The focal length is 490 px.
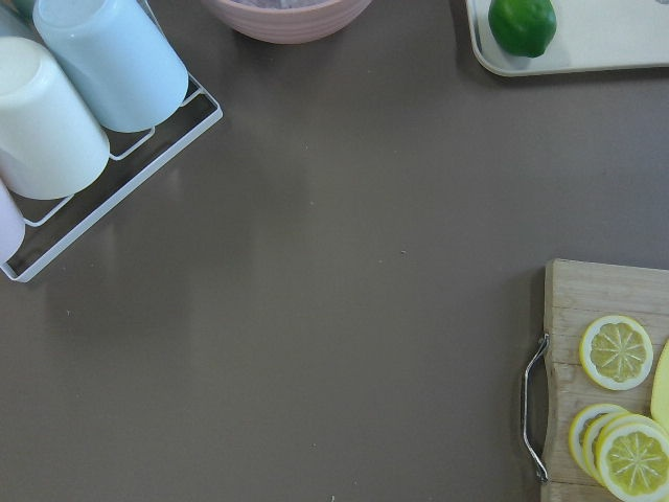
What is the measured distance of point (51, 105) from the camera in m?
0.286

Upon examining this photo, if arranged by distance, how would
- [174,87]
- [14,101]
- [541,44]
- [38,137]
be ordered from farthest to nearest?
[541,44] → [174,87] → [38,137] → [14,101]

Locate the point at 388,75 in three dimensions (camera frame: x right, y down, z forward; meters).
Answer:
(0.050, -0.167, 0.456)

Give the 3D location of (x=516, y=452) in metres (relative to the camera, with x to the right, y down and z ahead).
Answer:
(0.144, 0.157, 0.385)

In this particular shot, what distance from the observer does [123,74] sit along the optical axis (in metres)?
0.305

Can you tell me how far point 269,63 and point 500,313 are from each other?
30.9 cm

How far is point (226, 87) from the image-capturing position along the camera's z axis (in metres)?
0.452

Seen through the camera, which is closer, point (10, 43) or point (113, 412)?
point (10, 43)

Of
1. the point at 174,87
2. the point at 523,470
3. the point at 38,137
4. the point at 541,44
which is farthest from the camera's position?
the point at 541,44

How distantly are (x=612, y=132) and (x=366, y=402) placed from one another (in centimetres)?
33.0

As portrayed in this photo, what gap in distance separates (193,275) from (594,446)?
0.342 m

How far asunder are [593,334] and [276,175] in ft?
0.969

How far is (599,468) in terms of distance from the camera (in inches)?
13.84

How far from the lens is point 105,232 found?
0.422m

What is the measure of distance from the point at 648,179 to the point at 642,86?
0.093 m

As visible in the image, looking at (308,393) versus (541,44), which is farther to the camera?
(541,44)

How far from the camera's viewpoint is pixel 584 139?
0.444 meters

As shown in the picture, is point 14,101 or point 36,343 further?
point 36,343

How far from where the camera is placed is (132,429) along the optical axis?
0.388 metres

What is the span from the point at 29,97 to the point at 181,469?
0.284 metres

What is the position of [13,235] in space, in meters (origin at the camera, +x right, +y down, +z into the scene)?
(-0.215, -0.012, 0.323)

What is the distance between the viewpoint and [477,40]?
46.0cm

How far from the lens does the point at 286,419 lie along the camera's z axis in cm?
39.0
